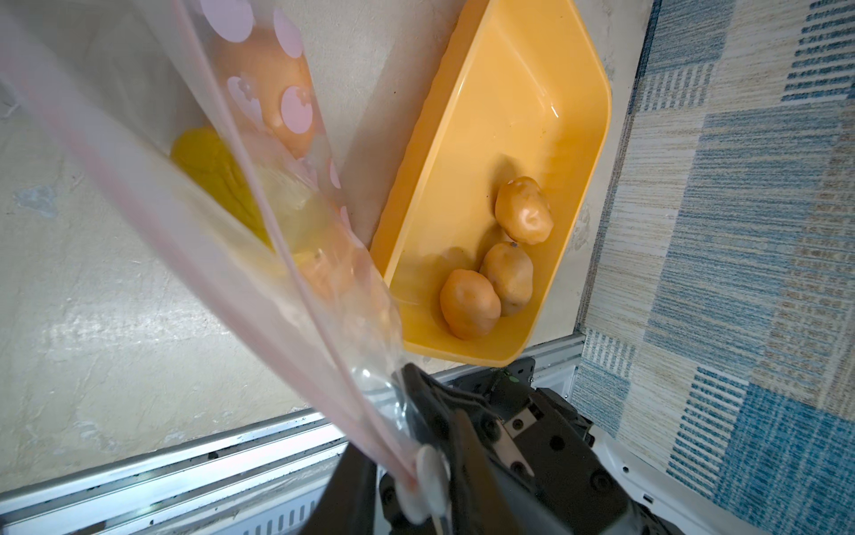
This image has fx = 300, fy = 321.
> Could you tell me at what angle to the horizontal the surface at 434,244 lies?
Around 1 degree.
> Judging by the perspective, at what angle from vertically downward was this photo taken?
Around 41 degrees.
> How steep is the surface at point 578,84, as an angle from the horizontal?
Around 83 degrees.
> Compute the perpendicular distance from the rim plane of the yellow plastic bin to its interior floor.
Around 3 inches.
